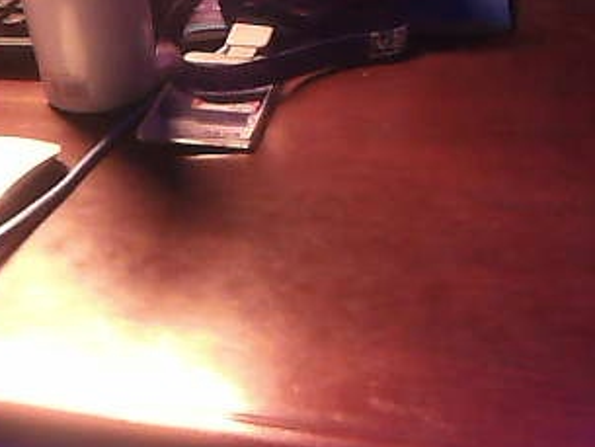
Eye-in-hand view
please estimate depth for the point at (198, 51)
49.4 centimetres

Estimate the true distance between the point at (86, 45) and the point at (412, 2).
19.5 centimetres

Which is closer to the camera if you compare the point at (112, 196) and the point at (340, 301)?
the point at (340, 301)

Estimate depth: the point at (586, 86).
44.1 centimetres

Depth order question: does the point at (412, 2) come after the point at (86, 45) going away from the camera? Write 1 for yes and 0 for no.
1

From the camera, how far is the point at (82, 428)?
27.1 centimetres

